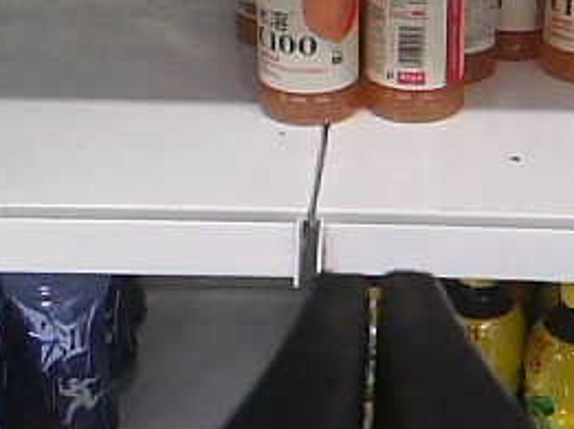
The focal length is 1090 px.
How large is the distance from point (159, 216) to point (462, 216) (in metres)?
0.16

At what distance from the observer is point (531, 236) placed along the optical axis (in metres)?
0.56

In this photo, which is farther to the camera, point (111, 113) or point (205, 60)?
point (205, 60)

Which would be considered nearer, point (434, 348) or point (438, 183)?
point (434, 348)

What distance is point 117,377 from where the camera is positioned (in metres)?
0.89

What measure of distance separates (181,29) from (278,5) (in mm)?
192

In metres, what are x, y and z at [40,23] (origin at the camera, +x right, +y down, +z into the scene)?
(-0.184, -0.144, 0.823)

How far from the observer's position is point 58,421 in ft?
2.73

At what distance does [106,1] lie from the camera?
33.81 inches

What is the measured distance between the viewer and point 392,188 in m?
0.59

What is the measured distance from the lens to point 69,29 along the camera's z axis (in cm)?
80.9

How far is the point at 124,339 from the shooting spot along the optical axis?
2.952 feet

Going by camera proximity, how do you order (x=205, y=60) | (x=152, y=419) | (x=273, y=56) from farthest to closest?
(x=152, y=419) > (x=205, y=60) > (x=273, y=56)

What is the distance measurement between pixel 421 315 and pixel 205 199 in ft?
1.61

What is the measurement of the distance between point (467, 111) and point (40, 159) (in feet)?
0.84

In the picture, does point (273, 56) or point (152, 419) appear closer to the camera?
point (273, 56)

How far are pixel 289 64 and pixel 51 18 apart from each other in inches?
10.21

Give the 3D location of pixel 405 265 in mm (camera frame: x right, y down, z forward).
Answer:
(62, 27, 574)

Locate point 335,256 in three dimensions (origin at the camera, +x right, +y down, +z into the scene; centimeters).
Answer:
(2.5, 2.2, 57.7)

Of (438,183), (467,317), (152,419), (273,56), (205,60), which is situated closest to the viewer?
(438,183)

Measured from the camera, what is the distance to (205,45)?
2.559 feet

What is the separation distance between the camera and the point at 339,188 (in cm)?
59.5
